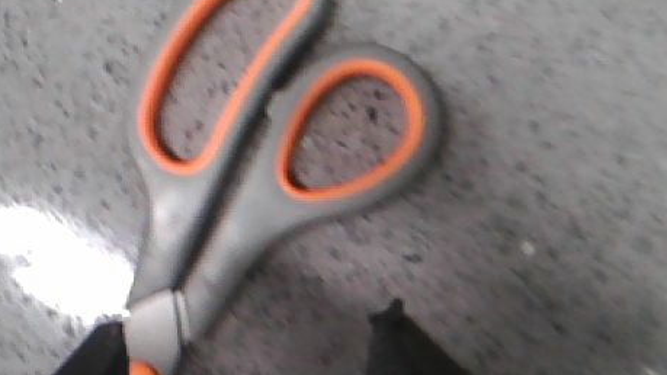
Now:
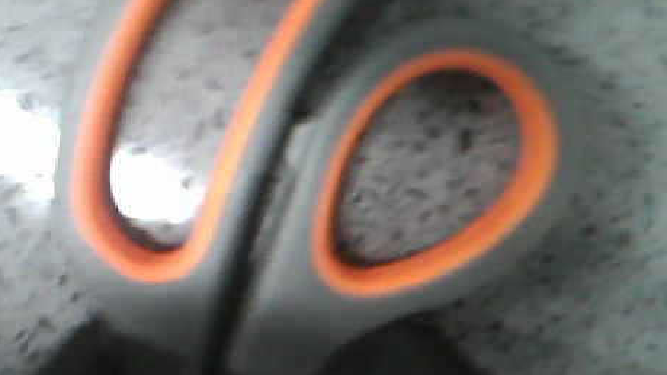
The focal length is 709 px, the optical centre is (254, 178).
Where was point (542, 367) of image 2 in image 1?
[416, 263]
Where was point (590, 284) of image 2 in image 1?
[447, 211]
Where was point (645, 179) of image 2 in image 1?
[481, 148]
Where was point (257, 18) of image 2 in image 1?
[256, 32]
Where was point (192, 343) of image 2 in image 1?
[196, 215]
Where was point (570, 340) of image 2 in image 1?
[436, 249]
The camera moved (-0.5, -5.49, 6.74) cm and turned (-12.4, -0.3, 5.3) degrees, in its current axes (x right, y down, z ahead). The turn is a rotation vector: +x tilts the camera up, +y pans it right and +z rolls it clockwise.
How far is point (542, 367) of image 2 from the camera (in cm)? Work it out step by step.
Same point in image 1: (416, 263)
Lens distortion: small
With the camera's turn undone = (416, 263) rotated by (12.4, 0.3, -5.3) degrees = (420, 94)
Parallax in y = 94 - 367 = -273 px
Pixels from centre = 94 - 178 = -84 px
Depth = (focal length × move down - pixels from centre × move ahead) / parallax = (709 × (-5.49) - (-84) × 6.74) / (-273) = (-3892.41 - (-566.16)) / (-273) = -3326.25 / (-273) = 12.2 cm
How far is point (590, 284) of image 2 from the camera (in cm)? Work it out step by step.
Same point in image 1: (447, 211)
Lens distortion: small
With the camera's turn undone = (447, 211) rotated by (12.4, 0.3, -5.3) degrees = (449, 38)
Parallax in y = 38 - 284 = -246 px
Pixels from centre = 38 - 178 = -140 px
Depth = (focal length × move down - pixels from centre × move ahead) / parallax = (709 × (-5.49) - (-140) × 6.74) / (-246) = (-3892.41 - (-943.6)) / (-246) = -2948.81 / (-246) = 12.0 cm
